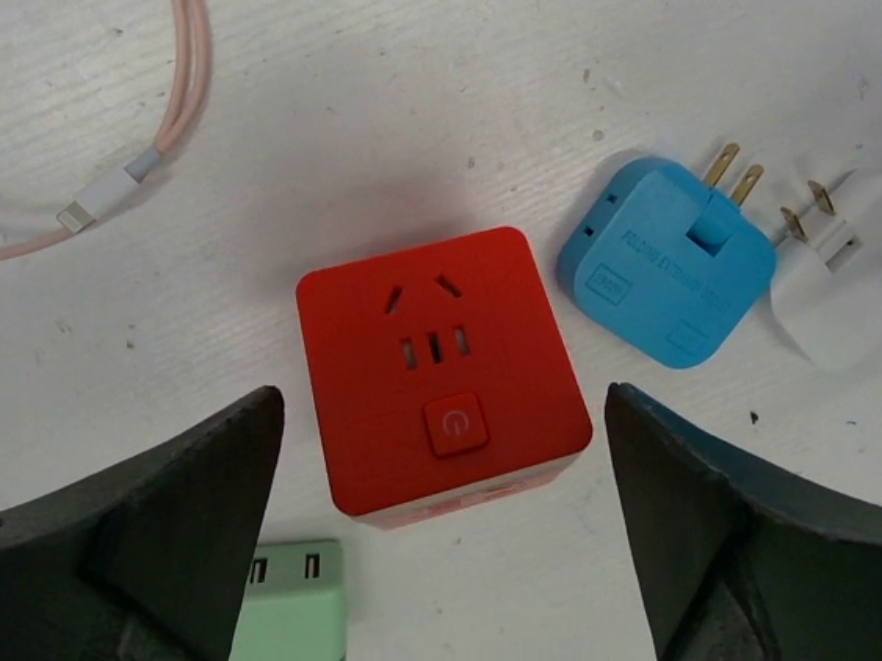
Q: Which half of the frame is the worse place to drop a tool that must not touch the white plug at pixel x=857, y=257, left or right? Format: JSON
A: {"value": "right"}
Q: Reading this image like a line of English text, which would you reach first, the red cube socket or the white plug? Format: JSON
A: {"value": "the red cube socket"}
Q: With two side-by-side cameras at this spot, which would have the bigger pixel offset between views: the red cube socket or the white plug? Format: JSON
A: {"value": "the red cube socket"}
